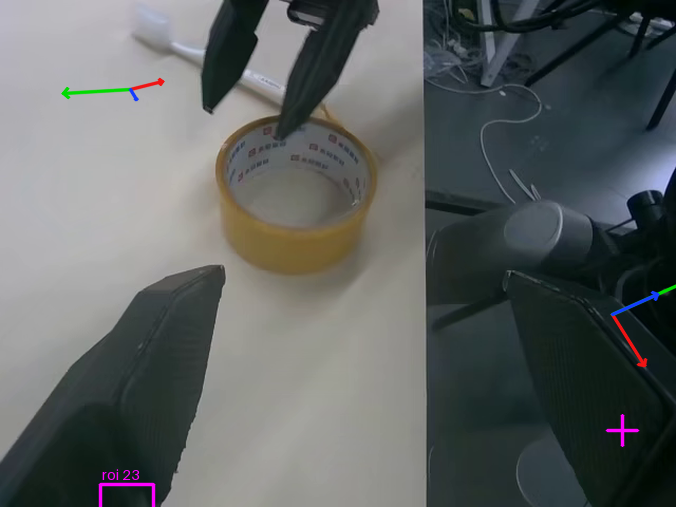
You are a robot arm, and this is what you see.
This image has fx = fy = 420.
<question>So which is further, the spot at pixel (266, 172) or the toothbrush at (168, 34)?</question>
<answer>The toothbrush at (168, 34)</answer>
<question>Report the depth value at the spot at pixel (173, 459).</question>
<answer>Roughly 2.8 inches</answer>
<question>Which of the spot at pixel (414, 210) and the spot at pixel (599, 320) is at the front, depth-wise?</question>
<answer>The spot at pixel (599, 320)</answer>
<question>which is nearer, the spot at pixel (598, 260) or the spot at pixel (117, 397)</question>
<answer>The spot at pixel (117, 397)</answer>
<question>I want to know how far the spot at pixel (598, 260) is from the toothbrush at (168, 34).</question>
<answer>Roughly 17.0 inches</answer>
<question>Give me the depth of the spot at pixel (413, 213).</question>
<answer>Roughly 11.0 inches</answer>
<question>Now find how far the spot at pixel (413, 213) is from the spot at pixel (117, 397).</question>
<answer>Roughly 9.5 inches</answer>
